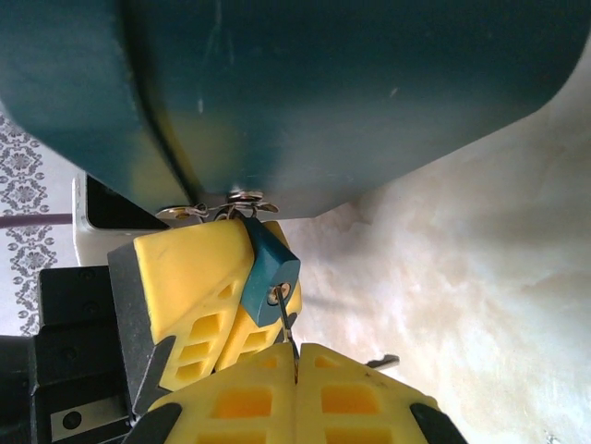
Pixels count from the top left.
Q1. distance camera the spot at (209,219)
a. 13.2 cm
b. 2.9 cm
c. 1.3 cm
d. 6.1 cm
A1. a. 13.2 cm

Q2. depth of the spot at (70,235) relative to the spot at (434,425), how much more
a. 32.1 cm
b. 60.5 cm
A2. b. 60.5 cm

Q3. Guess how far the spot at (148,296) is from the lens.
a. 16.7 cm
b. 6.4 cm
c. 10.3 cm
A3. c. 10.3 cm

Q4. I'd like the distance from the camera to the spot at (405,183).
a. 30.6 cm
b. 14.3 cm
c. 65.9 cm
d. 6.6 cm
A4. b. 14.3 cm

Q5. Which is nearer to the camera, would you say: the spot at (18,161) or the spot at (126,356)?
a. the spot at (126,356)
b. the spot at (18,161)
A5. a. the spot at (126,356)

Q6. how far is it the spot at (434,425) to the spot at (18,161)
a. 79.9 cm
b. 47.1 cm
c. 135.6 cm
d. 230.0 cm
A6. a. 79.9 cm

